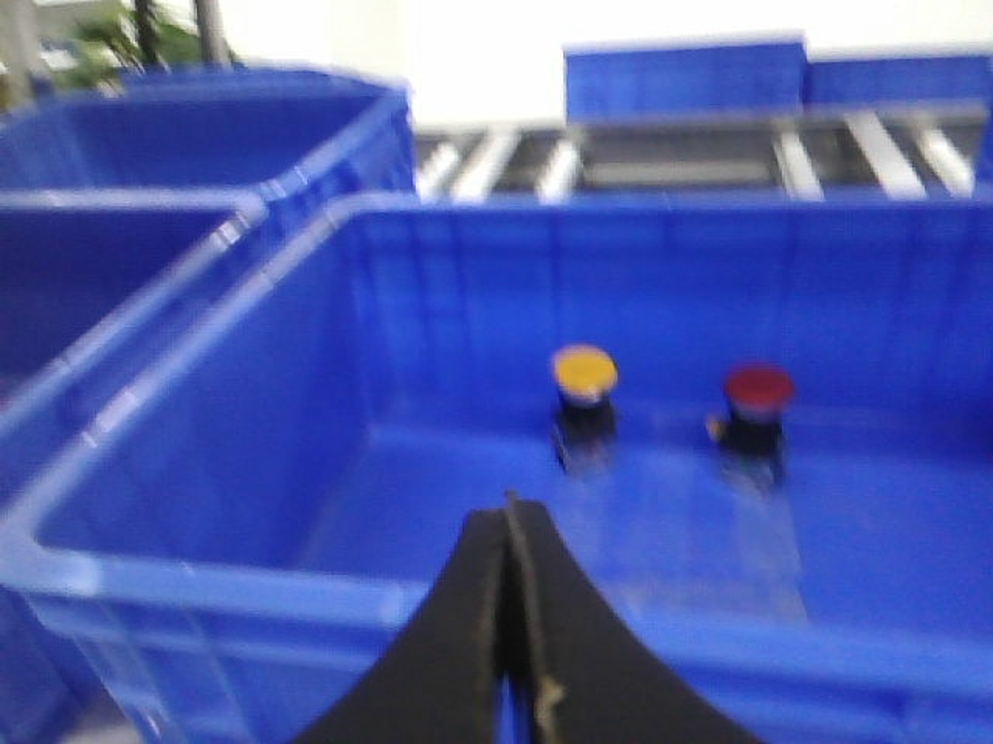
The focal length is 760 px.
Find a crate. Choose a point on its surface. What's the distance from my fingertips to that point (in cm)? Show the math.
Where the fingertips would meet: at (506, 562), depth: about 11.7 cm
Crate: at (730, 78), depth: about 119.0 cm
Forward = object depth - fingertip depth = 119.0 - 11.7 = 107.3 cm
Right of the fingertips: about 35.3 cm
Down from the fingertips: about -46.4 cm
Total distance = sqrt(forward^2 + right^2 + down^2) = sqrt(107.3^2 + 35.3^2 + (-46.4)^2) = 122.1 cm
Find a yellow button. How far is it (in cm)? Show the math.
Location: (584, 368)
Edges: (554, 372), (616, 372)
Size in the image = 616 - 554 = 62 px
True size: about 3.6 cm
Distance from the camera = focal length * true size / size in the image = 760 * 3.6 / 62 = 44.1 cm
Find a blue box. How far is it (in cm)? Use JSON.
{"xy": [871, 81], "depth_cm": 133.2}
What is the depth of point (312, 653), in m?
0.239
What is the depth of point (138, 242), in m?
0.516
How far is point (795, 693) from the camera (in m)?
0.190
